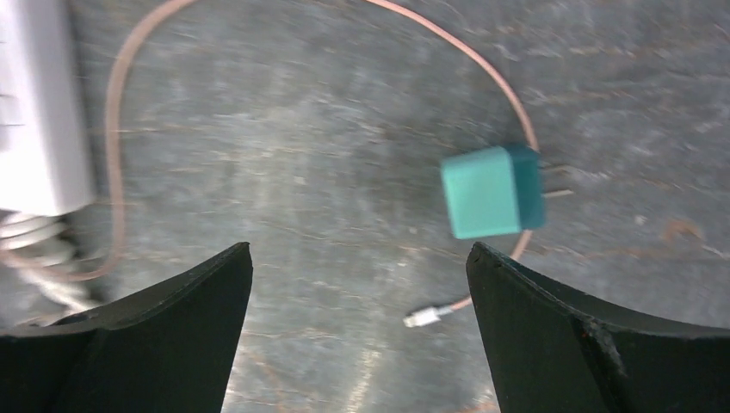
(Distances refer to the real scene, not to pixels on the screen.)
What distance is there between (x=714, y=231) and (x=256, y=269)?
26.4cm

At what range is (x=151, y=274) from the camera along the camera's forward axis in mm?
259

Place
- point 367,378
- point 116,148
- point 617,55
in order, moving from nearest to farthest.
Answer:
point 617,55 → point 116,148 → point 367,378

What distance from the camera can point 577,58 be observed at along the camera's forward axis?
0.588 ft

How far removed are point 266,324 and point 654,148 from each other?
0.835 ft

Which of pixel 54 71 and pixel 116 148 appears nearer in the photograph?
pixel 54 71

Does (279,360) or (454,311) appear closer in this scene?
(454,311)

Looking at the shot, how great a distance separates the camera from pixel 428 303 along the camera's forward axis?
23.7 cm

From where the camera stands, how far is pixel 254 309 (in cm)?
25.7

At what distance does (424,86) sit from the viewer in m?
0.193

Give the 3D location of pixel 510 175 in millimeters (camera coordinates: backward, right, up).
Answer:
(-176, 70, 16)

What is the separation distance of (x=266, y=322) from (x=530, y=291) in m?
0.207

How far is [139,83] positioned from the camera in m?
0.214

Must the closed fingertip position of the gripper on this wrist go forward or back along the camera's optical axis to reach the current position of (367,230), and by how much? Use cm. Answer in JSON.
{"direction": "forward", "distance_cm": 7.5}

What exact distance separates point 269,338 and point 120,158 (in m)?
0.154

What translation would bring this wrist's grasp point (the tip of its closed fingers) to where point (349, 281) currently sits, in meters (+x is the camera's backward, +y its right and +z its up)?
(-0.090, -0.007, -0.031)

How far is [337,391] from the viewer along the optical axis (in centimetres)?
27.2

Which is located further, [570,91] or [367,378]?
[367,378]

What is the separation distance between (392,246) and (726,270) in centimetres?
18.4

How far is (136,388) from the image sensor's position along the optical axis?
0.237ft

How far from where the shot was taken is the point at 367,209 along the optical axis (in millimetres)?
221

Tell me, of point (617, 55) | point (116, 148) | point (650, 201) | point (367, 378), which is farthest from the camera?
point (367, 378)

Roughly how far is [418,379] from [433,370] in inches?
0.53

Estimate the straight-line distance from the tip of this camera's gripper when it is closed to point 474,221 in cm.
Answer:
6.9

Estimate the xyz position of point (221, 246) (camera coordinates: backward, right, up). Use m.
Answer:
(-0.243, -0.093, -0.025)

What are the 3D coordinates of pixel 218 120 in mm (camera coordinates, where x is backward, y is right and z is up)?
(-215, -84, 51)

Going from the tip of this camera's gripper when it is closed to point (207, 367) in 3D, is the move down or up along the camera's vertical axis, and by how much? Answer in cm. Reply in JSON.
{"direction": "down", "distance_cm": 2.9}
